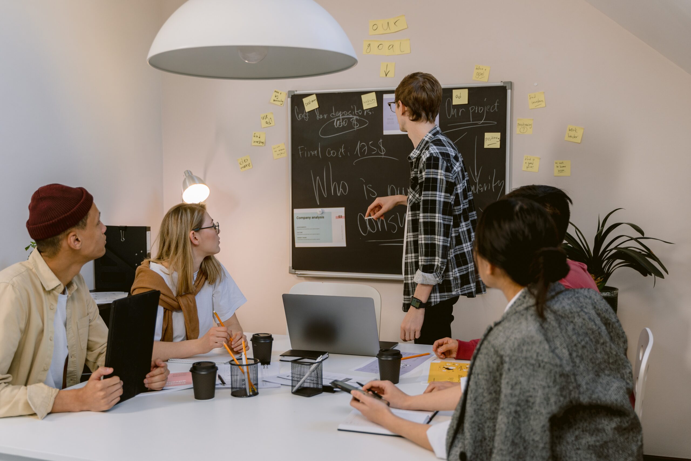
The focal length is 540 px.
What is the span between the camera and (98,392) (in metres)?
1.30

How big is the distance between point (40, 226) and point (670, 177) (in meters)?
2.78

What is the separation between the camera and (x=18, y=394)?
4.17 ft

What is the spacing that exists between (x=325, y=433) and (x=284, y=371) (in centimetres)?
50

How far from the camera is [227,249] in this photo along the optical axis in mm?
3477

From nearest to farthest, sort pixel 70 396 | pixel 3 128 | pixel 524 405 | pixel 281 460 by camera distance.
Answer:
pixel 524 405 → pixel 281 460 → pixel 70 396 → pixel 3 128

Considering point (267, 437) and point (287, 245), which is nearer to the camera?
point (267, 437)

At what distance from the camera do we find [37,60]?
2.59 metres

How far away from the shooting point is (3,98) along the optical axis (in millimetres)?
2410

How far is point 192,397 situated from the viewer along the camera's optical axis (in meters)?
1.43

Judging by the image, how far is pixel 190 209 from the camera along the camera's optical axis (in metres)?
2.18

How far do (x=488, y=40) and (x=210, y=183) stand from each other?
189cm

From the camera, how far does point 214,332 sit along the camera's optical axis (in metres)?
1.77

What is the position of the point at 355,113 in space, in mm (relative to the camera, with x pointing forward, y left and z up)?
(3189, -58, 693)

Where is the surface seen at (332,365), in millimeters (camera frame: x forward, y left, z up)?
(1717, 41, -429)

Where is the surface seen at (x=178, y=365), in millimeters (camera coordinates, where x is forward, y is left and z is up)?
(1763, 544, -439)

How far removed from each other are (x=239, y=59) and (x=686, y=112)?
2271 mm

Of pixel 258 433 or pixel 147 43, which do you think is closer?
pixel 258 433

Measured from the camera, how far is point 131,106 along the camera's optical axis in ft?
10.8

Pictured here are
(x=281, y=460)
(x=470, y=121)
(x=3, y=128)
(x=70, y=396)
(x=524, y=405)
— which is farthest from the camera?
(x=470, y=121)

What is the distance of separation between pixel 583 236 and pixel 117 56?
2736mm

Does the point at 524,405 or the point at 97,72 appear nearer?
the point at 524,405

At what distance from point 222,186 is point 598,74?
2264 mm
